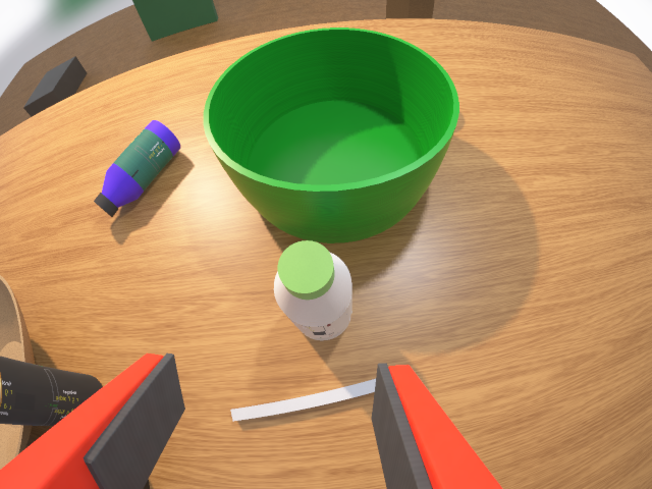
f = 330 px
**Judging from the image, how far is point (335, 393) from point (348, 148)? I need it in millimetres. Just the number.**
239

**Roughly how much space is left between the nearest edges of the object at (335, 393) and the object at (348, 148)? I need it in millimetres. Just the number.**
117

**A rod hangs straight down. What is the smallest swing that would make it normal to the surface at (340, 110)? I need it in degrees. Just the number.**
0

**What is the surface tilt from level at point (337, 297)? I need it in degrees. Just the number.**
62

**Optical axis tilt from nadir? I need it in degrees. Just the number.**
25

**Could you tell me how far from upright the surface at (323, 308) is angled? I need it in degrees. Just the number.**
28

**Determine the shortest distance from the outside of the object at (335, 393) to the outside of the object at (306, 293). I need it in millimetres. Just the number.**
41

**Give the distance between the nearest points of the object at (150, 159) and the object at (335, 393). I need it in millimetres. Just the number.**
242

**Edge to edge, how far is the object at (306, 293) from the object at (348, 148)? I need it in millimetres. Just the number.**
28

